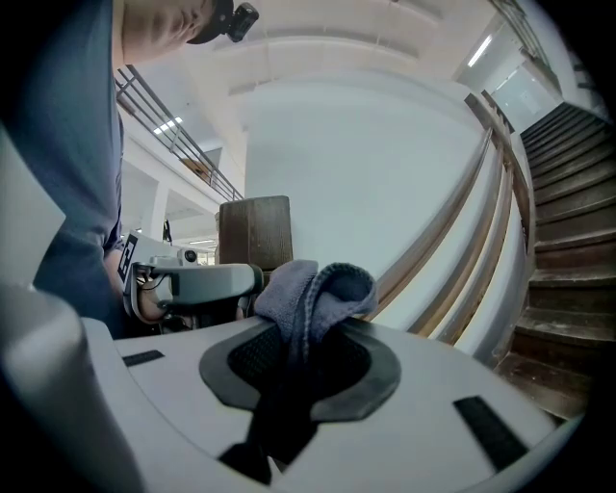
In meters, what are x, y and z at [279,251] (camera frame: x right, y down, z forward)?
(-0.054, 0.016, 0.276)

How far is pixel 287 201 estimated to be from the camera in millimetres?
290

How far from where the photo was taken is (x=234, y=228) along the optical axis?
0.910 feet

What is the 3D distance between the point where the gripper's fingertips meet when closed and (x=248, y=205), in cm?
24.9

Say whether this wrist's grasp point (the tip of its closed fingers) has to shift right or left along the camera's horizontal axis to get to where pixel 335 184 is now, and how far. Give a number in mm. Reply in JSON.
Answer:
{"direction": "right", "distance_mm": 97}

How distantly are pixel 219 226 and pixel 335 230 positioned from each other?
30.3cm

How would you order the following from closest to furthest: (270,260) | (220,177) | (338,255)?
(270,260) < (338,255) < (220,177)

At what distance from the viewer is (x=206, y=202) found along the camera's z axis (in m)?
2.57

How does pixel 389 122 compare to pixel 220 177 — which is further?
pixel 220 177

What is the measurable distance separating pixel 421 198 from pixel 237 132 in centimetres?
582.3

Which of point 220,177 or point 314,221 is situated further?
point 220,177

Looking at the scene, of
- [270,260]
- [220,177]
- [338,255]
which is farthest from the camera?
[220,177]

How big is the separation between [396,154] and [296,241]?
0.52 meters

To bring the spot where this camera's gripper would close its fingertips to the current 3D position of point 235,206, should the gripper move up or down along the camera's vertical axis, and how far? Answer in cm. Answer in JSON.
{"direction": "up", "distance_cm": 13.1}

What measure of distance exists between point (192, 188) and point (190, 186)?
5.8cm

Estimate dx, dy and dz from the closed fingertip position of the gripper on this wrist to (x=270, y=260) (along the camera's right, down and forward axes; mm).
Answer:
(-63, -21, 166)

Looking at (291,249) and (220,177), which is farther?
(220,177)

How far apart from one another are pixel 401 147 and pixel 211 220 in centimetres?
400.4

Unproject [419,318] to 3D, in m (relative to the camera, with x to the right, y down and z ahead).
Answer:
(0.343, 0.229, 0.352)

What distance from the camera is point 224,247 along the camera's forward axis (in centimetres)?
27.3

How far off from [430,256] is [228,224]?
512 millimetres

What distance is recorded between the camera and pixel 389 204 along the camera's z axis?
0.44 metres

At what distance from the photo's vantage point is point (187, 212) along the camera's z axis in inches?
111.03

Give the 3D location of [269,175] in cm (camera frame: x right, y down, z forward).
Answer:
(-12.4, -22.5, 44.8)

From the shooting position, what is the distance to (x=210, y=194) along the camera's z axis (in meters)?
2.60

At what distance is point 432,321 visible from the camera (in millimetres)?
312

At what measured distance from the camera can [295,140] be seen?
472mm
